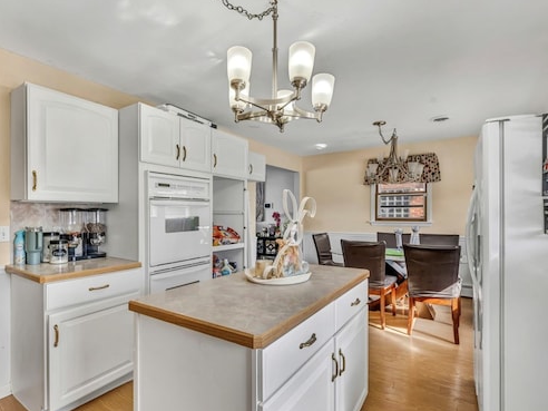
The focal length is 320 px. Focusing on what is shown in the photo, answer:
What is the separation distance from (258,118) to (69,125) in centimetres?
138

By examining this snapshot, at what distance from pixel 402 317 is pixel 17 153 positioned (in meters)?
3.95

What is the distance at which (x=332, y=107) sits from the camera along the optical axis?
3403mm

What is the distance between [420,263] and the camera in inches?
121

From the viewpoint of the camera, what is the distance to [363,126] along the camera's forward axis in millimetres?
4078

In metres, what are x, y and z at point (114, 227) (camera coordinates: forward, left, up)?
(2.52, 1.31, -0.18)

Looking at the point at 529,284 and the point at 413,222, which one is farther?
the point at 413,222

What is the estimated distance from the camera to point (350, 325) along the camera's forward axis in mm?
1693

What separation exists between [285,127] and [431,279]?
8.02 ft

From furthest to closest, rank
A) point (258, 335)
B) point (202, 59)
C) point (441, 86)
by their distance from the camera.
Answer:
point (441, 86), point (202, 59), point (258, 335)

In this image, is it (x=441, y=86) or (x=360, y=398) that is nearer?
(x=360, y=398)

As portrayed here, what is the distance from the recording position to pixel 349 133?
4.41 meters

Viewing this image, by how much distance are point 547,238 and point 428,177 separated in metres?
3.61

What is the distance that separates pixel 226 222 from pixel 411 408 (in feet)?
8.10

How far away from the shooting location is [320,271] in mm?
1923

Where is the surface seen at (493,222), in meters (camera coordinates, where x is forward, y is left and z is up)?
(1.54, -1.04, -0.08)

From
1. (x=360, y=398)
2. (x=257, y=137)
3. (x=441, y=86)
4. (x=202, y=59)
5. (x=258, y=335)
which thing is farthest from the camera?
(x=257, y=137)

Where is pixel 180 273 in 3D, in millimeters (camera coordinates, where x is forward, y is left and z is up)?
(2648, 799, -582)

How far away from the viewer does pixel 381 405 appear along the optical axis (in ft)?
6.63

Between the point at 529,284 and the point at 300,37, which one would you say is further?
the point at 300,37

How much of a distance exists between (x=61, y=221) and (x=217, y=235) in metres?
1.46

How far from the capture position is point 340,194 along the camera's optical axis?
569 centimetres

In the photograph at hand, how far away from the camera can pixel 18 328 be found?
6.51ft
